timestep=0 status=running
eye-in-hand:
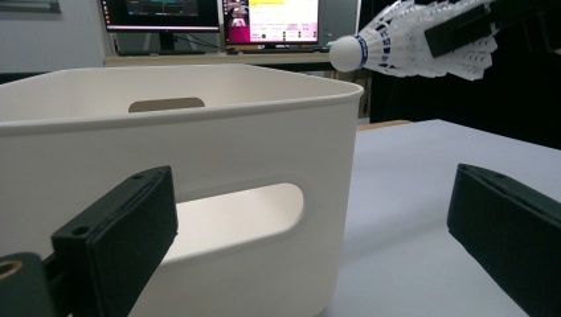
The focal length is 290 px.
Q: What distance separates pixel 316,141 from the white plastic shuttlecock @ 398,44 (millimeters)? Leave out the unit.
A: 149
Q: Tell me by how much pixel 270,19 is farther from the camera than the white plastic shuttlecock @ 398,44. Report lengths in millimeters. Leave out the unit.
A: 1527
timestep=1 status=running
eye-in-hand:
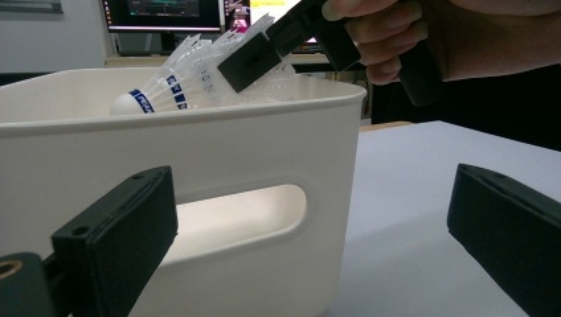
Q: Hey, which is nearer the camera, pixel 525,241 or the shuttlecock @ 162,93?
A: pixel 525,241
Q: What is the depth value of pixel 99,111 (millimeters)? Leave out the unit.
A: 301
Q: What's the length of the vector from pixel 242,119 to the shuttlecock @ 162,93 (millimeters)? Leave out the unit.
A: 110
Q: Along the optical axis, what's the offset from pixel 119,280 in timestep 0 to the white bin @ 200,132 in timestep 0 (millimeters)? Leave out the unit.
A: 44
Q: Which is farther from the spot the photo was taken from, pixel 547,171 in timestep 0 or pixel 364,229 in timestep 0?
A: pixel 547,171 in timestep 0
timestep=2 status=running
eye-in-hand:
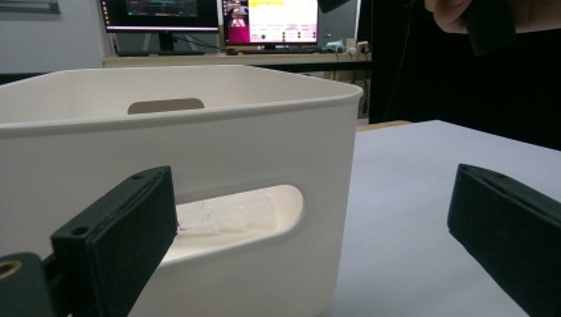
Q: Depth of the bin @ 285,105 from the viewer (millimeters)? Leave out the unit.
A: 119
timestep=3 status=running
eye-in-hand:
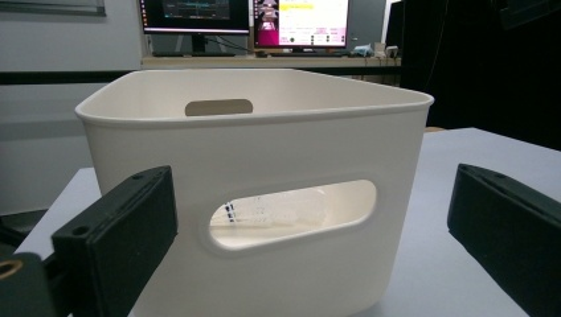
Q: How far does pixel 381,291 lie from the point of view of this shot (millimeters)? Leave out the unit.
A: 197
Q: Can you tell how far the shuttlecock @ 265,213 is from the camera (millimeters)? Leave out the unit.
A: 299
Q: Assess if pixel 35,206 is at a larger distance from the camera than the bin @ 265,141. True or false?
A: true
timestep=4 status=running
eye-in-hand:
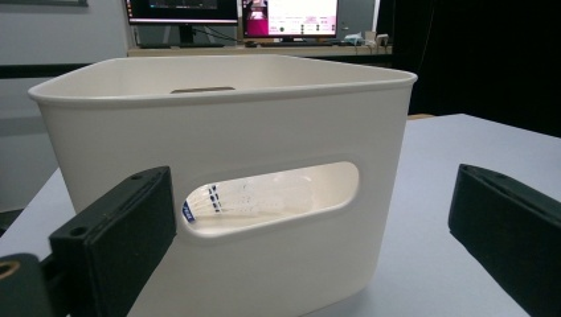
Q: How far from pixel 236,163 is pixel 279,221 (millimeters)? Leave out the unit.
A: 40
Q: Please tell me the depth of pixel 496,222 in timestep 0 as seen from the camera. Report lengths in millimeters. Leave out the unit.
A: 71
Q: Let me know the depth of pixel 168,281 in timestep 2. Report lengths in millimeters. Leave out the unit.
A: 124
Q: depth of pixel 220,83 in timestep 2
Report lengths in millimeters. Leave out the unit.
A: 348
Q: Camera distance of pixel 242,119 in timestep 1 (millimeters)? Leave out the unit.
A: 112
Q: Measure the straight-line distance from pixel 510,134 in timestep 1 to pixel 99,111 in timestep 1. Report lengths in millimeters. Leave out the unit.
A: 1353
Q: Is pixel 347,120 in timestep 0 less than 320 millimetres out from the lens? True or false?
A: true
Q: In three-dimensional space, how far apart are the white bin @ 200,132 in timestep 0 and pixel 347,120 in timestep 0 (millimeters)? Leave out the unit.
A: 71
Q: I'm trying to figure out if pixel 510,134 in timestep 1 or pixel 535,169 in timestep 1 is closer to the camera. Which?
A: pixel 535,169 in timestep 1
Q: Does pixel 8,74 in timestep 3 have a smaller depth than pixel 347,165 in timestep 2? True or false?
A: false
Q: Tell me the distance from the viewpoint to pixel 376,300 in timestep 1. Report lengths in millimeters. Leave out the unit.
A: 204
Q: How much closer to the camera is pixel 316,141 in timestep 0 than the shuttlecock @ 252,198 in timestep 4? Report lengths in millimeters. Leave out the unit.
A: 158
